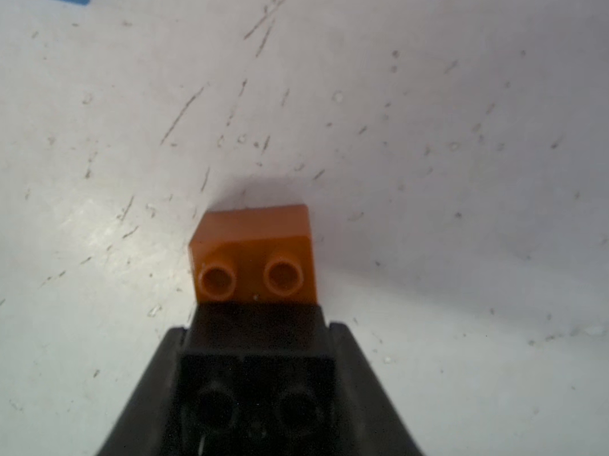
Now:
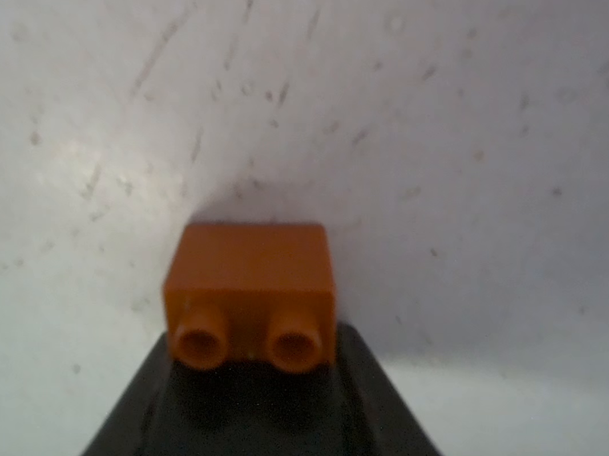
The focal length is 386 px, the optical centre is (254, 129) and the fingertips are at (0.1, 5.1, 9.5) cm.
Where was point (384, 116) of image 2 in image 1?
[335, 160]
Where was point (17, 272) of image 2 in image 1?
[59, 282]
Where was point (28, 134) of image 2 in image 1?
[84, 170]
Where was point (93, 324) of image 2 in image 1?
[114, 329]
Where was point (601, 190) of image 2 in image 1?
[484, 212]
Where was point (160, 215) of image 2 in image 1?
[175, 234]
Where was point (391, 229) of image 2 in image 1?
[345, 244]
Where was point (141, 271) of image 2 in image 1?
[157, 280]
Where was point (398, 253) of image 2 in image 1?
[352, 262]
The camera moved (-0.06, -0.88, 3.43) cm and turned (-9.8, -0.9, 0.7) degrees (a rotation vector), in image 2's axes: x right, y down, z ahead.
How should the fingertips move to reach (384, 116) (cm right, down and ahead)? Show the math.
Match in image 1: (335, 160)
Lens distortion: small
With the camera's turn undone = (335, 160) rotated by (9.8, 0.9, -0.7) degrees = (341, 93)
Disparity in x = 341 − 384 = -43 px
Pixels from centre = 341 − 254 = 87 px
Depth = (focal length × move right − pixels from centre × move ahead) / disparity = (386 × (-0.06) − 87 × 3.43) / (-43) = (-23.16 − 298.41) / (-43) = -321.57 / (-43) = 7.5 cm
Right of the camera = (x − centre x) × depth / focal length = (384 − 254) × 7.5 / 386 = 2.5 cm
Down from the camera = (y − centre y) × depth / focal length = (116 − 129) × 7.5 / 386 = -0.3 cm
From the fingertips = (right, down, depth) − fingertips = (2.5, -0.3, 7.5) − (0.1, 5.1, 9.5) = (2.4, -5.4, -2.0) cm
Between the fingers? no
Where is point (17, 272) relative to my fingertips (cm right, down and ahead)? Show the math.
Match in image 1: (59, 282)
Lens distortion: small
With the camera's turn undone = (59, 282) rotated by (9.8, 0.9, -0.7) degrees = (78, 211)
Disparity in x = 78 − 17 = 61 px
Pixels from centre = 78 − 254 = -176 px
Depth = (focal length × move right − pixels from centre × move ahead) / disparity = (386 × (-0.06) − (-176) × 3.43) / 61 = (-23.16 − (-603.68)) / 61 = 580.52 / 61 = 9.5 cm
Right of the camera ≈ -5.8 cm
Down from the camera ≈ 3.3 cm
From the fingertips = (right, down, depth) − fingertips = (-5.8, 3.3, 9.5) − (0.1, 5.1, 9.5) = (-5.9, -1.8, 0.0) cm
Between the fingers? no
